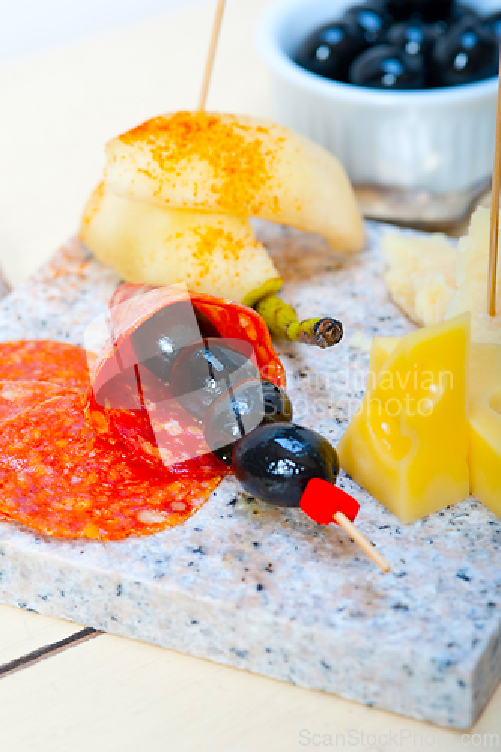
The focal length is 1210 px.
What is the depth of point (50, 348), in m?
0.326
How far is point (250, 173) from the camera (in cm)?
32.2
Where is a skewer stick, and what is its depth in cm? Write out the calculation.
Position in the image: (361, 542)
Edges: (336, 513), (388, 570)
Apparent size = sqrt((388 - 336)**2 + (570 - 513)**2) = 77 px
True size ~ 1.6 cm
Depth = focal length * true size / apparent size = 1210 * 1.6 / 77 = 25.1 cm
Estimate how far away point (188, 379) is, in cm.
27.9
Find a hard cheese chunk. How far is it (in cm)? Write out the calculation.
Position in the image: (415, 424)
Edges: (394, 513), (440, 324)
Apparent size = sqrt((440 - 394)**2 + (513 - 324)**2) = 195 px
True size ~ 4.2 cm
Depth = focal length * true size / apparent size = 1210 * 4.2 / 195 = 26.1 cm
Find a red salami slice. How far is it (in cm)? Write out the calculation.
Position in the image: (151, 397)
Edges: (130, 447), (209, 295)
Apparent size = sqrt((209 - 130)**2 + (447 - 295)**2) = 171 px
True size ~ 4.0 cm
Depth = focal length * true size / apparent size = 1210 * 4.0 / 171 = 28.3 cm
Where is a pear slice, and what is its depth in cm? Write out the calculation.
Position in the image: (235, 173)
Edges: (109, 143), (355, 203)
Apparent size = sqrt((355 - 109)**2 + (203 - 143)**2) = 253 px
True size ~ 6.8 cm
Depth = focal length * true size / apparent size = 1210 * 6.8 / 253 = 32.5 cm
